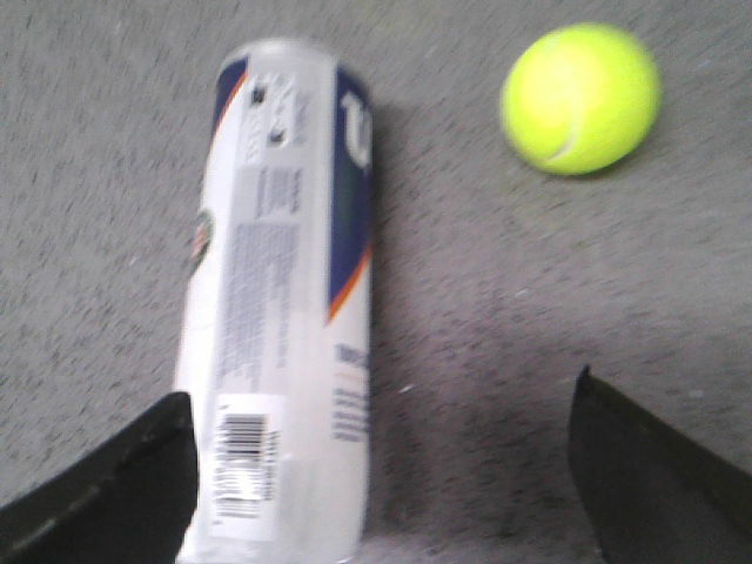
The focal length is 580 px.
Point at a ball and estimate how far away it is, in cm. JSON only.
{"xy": [578, 99], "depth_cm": 24.5}
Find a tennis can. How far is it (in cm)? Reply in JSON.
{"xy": [282, 307], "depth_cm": 21.1}
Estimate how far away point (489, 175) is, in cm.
30.3
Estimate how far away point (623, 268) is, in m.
0.28
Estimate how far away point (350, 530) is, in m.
0.20
